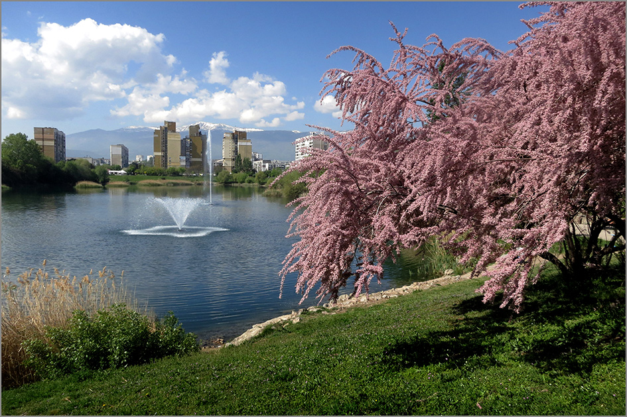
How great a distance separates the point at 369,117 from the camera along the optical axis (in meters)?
5.90

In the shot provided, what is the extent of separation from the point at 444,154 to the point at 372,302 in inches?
319

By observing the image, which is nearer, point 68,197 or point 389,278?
point 389,278

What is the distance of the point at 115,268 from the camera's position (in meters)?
16.8

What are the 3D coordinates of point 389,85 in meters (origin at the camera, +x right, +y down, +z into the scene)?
(1.05, -1.70, 5.59)

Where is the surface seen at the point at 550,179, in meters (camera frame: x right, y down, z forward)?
(2.62, -0.32, 4.46)

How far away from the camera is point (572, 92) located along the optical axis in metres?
4.51

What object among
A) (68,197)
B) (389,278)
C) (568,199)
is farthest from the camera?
(68,197)

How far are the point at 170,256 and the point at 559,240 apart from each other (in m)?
18.1

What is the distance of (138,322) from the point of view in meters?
8.16

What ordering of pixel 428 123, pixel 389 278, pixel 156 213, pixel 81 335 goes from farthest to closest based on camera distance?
1. pixel 156 213
2. pixel 389 278
3. pixel 81 335
4. pixel 428 123

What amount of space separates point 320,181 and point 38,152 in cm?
8389

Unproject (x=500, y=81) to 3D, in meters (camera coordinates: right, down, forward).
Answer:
(2.84, -1.93, 6.12)

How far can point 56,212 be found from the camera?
35.1 metres

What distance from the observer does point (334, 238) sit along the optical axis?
496cm

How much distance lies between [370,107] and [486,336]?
4.06 m

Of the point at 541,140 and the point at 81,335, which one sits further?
the point at 81,335

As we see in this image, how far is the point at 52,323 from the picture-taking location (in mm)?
8359

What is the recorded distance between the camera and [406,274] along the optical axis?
17.3 m

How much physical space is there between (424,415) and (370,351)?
204 cm

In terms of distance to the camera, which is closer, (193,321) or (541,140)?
(541,140)

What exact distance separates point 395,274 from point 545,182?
13352mm

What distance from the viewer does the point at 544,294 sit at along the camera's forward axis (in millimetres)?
8125
